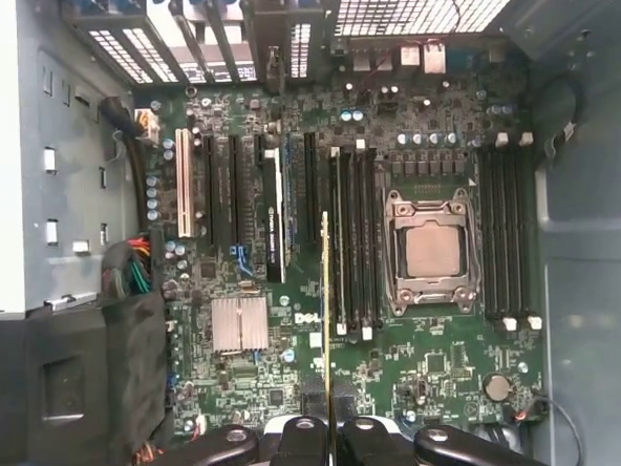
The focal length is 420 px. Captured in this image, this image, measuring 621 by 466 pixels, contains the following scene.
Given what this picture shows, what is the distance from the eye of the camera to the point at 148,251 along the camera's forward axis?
0.313 meters

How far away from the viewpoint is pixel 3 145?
0.192m

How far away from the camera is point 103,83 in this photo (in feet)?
0.924

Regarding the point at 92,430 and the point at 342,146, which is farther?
the point at 342,146

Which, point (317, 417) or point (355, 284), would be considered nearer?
point (317, 417)

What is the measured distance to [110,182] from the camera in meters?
0.290

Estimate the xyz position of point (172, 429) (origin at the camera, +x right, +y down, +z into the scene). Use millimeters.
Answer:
(-112, 160, 331)

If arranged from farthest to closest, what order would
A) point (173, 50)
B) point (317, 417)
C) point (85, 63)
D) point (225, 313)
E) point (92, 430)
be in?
point (225, 313)
point (173, 50)
point (85, 63)
point (92, 430)
point (317, 417)

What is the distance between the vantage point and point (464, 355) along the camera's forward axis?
0.345 metres

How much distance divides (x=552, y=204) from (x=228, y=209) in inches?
10.31

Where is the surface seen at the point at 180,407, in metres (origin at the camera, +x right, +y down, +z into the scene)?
(-0.106, 0.143, 0.335)

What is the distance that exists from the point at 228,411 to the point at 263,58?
27.5 cm

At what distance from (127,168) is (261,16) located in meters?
0.158

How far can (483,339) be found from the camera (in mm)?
345

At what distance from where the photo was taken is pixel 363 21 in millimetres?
289

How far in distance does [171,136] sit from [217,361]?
0.188 metres

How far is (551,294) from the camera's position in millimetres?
337

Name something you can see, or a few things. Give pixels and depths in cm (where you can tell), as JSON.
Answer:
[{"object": "ram", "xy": [326, 316]}, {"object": "CPU socket", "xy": [434, 252], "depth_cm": 33.9}]
